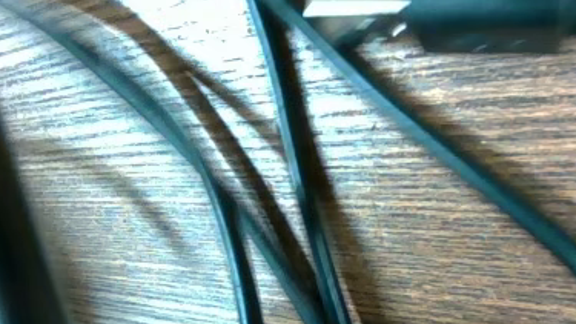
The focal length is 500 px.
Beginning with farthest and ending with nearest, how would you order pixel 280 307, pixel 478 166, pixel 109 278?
1. pixel 109 278
2. pixel 280 307
3. pixel 478 166

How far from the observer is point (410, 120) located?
0.072 m

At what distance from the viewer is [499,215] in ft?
0.230

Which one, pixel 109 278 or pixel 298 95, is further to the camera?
pixel 109 278

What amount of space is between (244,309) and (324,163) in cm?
3.1

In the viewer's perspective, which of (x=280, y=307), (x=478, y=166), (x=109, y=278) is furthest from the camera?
(x=109, y=278)

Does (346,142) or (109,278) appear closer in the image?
(346,142)

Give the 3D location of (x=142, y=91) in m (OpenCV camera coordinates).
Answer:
(-0.028, -0.013, 0.095)

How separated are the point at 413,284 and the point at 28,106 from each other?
92 mm

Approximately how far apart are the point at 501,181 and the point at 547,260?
0.040 feet

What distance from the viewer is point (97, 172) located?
0.347 ft

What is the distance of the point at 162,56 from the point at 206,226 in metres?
0.033

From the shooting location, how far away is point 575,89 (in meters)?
0.063

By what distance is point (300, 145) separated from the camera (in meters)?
0.082

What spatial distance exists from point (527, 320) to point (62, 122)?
0.097 meters

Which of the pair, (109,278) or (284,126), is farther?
(109,278)

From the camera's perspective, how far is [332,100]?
0.078m

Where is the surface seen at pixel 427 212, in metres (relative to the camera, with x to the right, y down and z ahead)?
(0.021, 0.008, 0.075)

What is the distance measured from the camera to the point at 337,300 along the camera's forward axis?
83 millimetres

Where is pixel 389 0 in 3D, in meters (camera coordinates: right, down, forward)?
(0.014, -0.022, 0.069)

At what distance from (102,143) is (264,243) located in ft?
0.140

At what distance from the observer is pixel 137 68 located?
0.310 ft

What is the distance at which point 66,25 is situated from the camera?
10.1 centimetres
